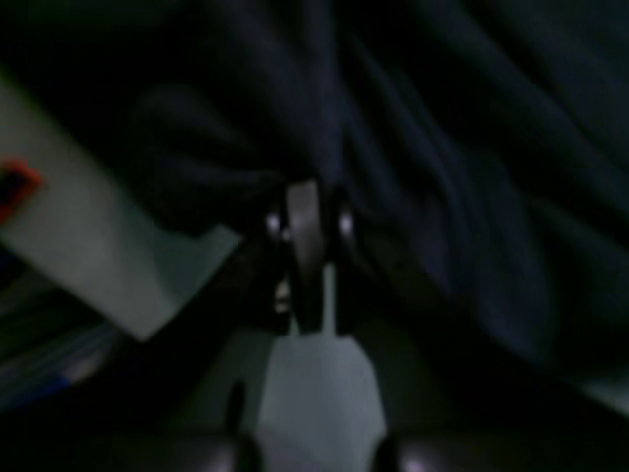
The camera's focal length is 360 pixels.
The z-distance from the camera to the surface at (376,204) is 0.19 m.
In the depth comparison of the surface at (31,338) and the surface at (405,139), the closer one is the surface at (405,139).
The surface at (546,99) has a depth from the camera of 0.18 m.
The surface at (546,99) and the surface at (405,139) are 0.07 m apart.
distance from the surface at (376,204) to the surface at (10,74) is roughly 0.20 m
Going straight from the surface at (379,65) to the surface at (483,274) covers 0.12 m.
The distance from the camera to the surface at (10,74) is 0.18 m.
The surface at (483,274) has a depth from the camera of 0.19 m.
